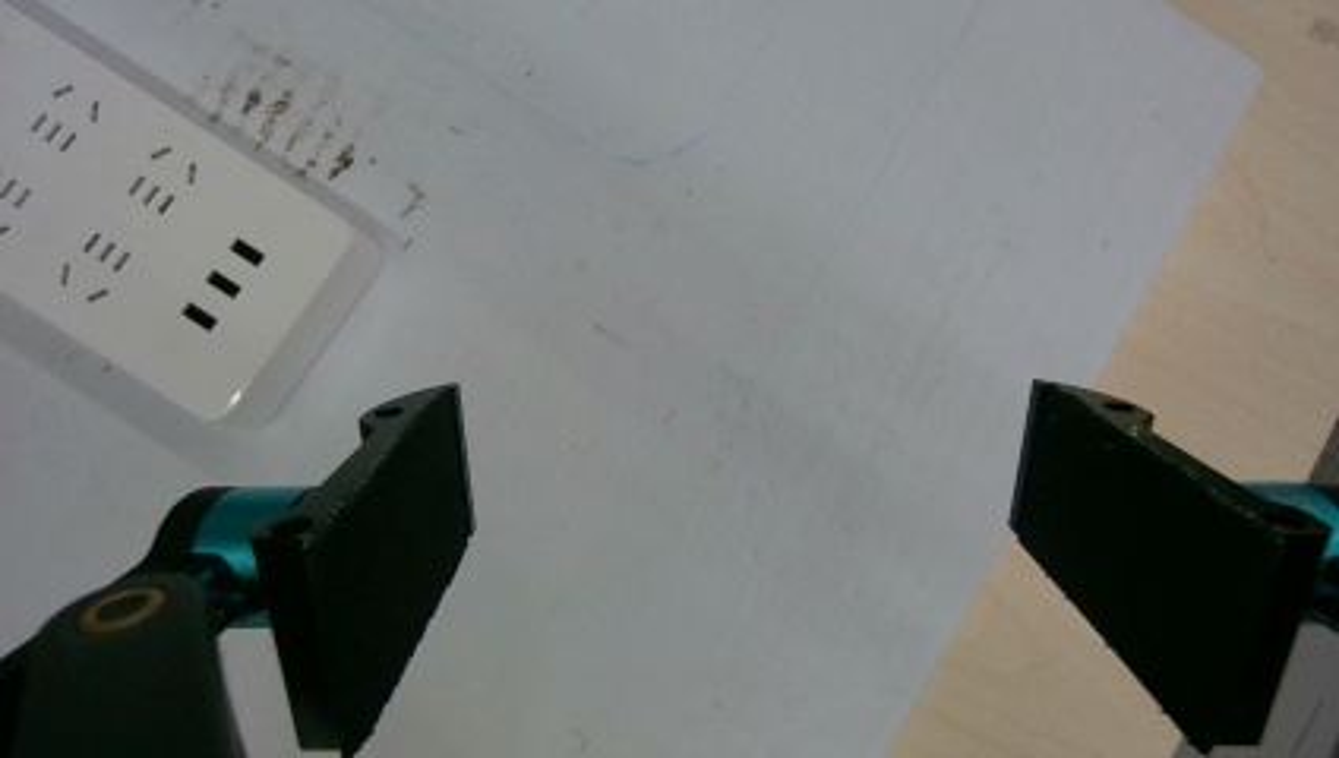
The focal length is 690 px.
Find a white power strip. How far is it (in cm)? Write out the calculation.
Location: (150, 238)
Edges: (57, 324), (186, 122)
Size in the image = √((186 - 57)² + (324 - 122)²) = 240 px
Physical size ≈ 8.4 cm
Distance = focal length · physical size / size in the image = 690 · 8.4 / 240 = 24.1 cm
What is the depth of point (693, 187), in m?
0.284
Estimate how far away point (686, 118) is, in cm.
28.7
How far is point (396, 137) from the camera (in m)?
0.280
